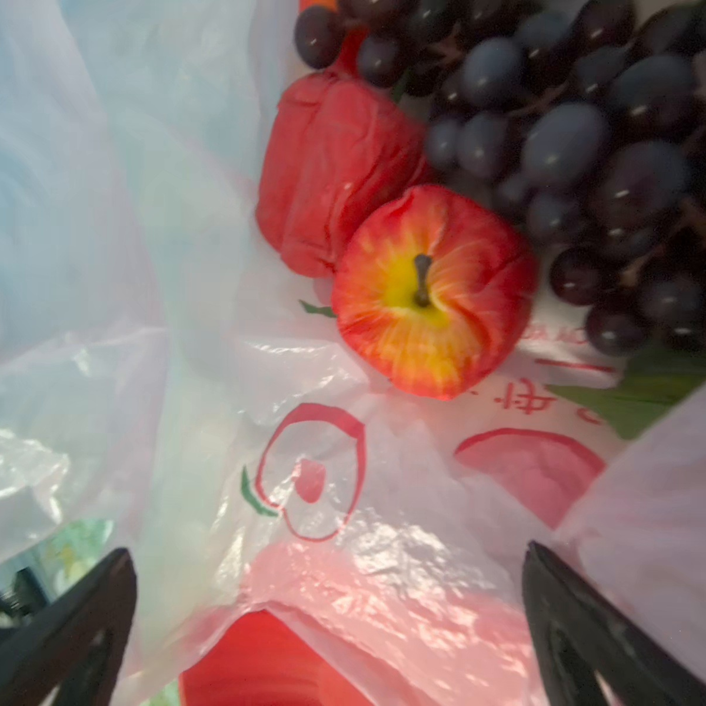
<question>From the camera's view, which side of the red apple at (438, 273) should I push, left or right, to slide it toward the dark round fruit at (579, 270)?</question>
<answer>left</answer>
<question>If a push sent the dark round fruit at (579, 270) sliding toward the red apple, which direction would it head from the camera's viewpoint, left or right?</question>
<answer>left</answer>
